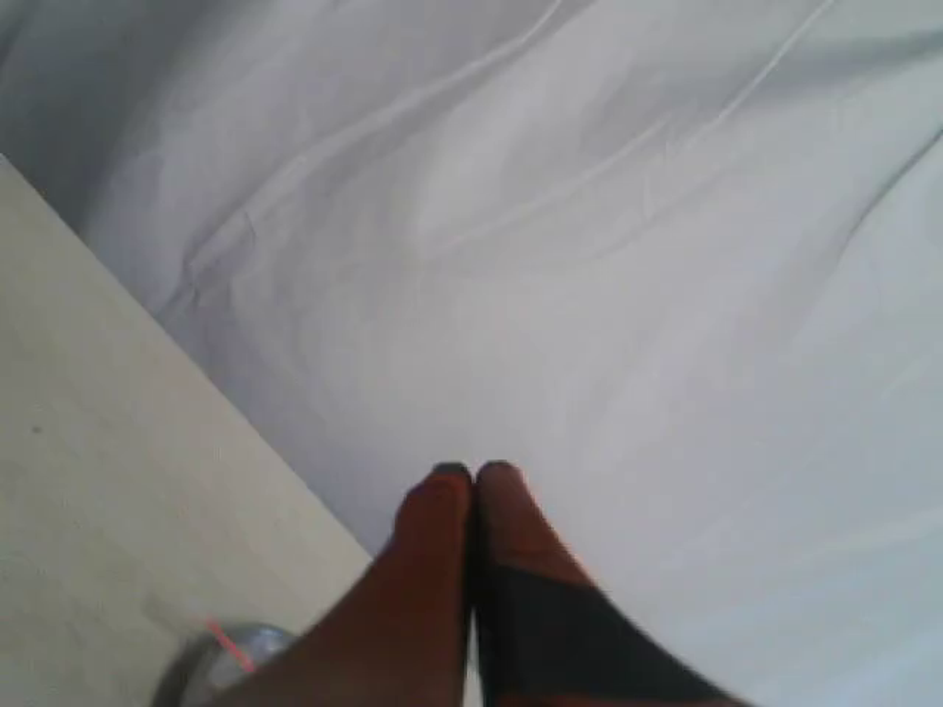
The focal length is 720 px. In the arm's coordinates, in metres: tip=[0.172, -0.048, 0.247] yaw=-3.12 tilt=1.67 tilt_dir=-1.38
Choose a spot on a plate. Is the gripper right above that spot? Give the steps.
Plate: at (251, 642)
Where the gripper would land: left of the picture
Offset right in the picture: about 0.134 m
Offset up in the picture: about 0.340 m
Picture right, in the arm's axes = (cos(yaw), sin(yaw)) = (cos(-3.12), sin(-3.12)) = (-1.000, -0.022)
Picture up, in the arm's axes = (-sin(yaw), cos(yaw)) = (0.022, -1.000)
Move = offset right * picture right + offset up * picture up = 0.134 * (-1.000, -0.022) + 0.340 * (0.022, -1.000) = (-0.127, -0.343) m
Target = tip + move = (0.172, -0.048) + (-0.127, -0.343) = (0.045, -0.391) m
Distance to move = sqrt((-0.127)^2 + (-0.343)^2) = 0.366 m
Lined up (within 0.02 m)? 0.366 >= 0.02, so no
